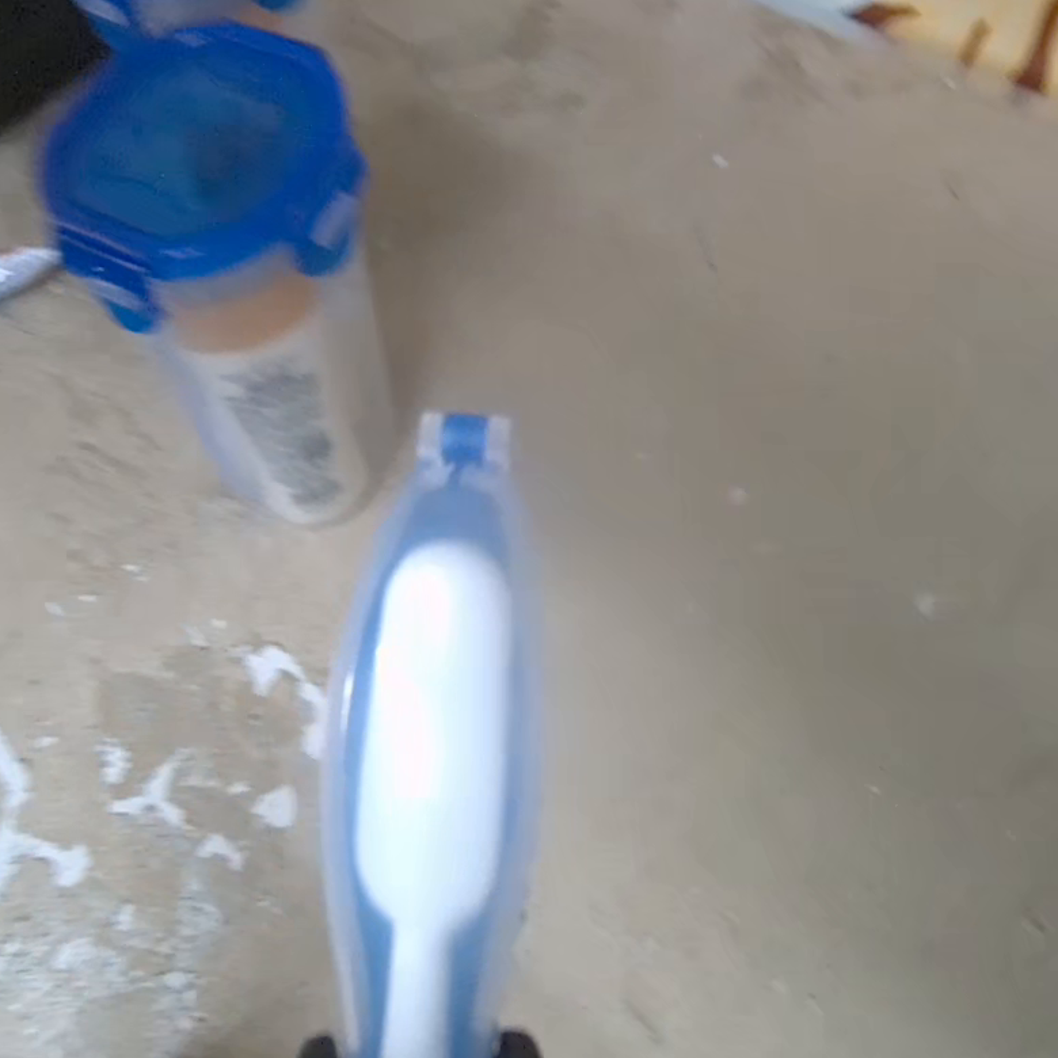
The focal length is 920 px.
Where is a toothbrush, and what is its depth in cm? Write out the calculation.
Position in the image: (427, 798)
Opposite edges: (333, 897), (521, 901)
Apparent span = √((521 − 333)² + (901 − 897)²) = 188 px
Real span ≈ 1.7 cm
Depth = focal length × real span ÷ apparent span = 920 × 1.7 ÷ 188 = 8.3 cm
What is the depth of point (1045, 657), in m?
0.304
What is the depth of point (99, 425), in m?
0.397
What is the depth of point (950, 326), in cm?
36.4
